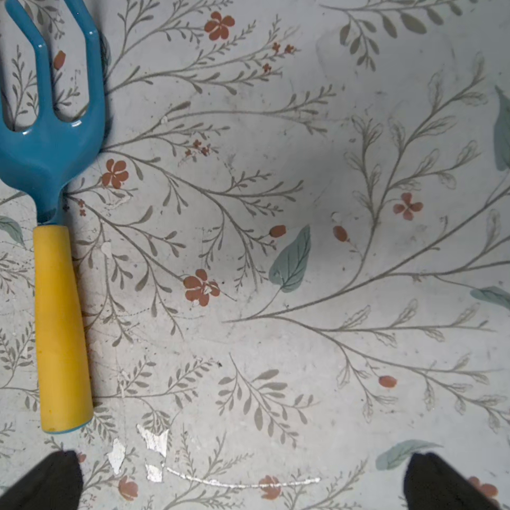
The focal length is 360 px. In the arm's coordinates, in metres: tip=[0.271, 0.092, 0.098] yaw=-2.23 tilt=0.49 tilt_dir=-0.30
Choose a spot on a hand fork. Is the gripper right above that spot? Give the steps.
Hand fork: pixel (41, 156)
Spot straight below the gripper: (283, 371)
Offset right in the image ≈ -0.136 m
Offset up in the image ≈ 0.108 m
Image right, in the arm's axes = (cos(yaw), sin(yaw)) = (cos(-2.23), sin(-2.23)) = (-0.612, -0.790)
Image up, in the arm's axes = (-sin(yaw), cos(yaw)) = (0.790, -0.612)
Move = offset right * image right + offset up * image up = -0.136 * (-0.612, -0.790) + 0.108 * (0.790, -0.612) = (0.169, 0.041) m
Goal = tip + move = (0.271, 0.092) + (0.169, 0.041) = (0.440, 0.133) m
Distance to move = sqrt(0.169^2 + 0.041^2) = 0.174 m
Lined up (within 0.02 m)? 0.174 >= 0.02, so no
